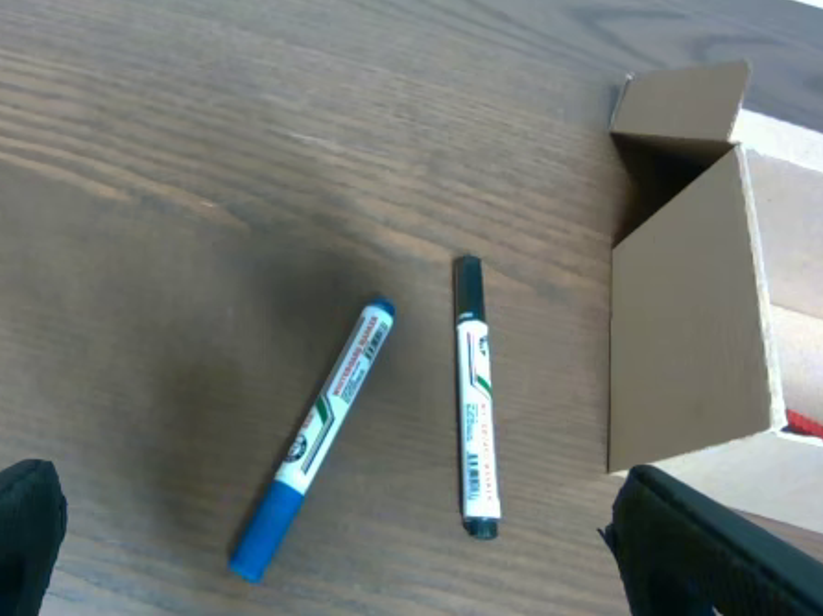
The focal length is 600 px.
| remaining fingertip advance to the black cap at <467, 268> | 8.7 inches |
| remaining fingertip advance to the blue marker at <279, 508> | 4.4 inches |
| Up or down in image to aim the jaws at the blue marker at <279, 508> | down |
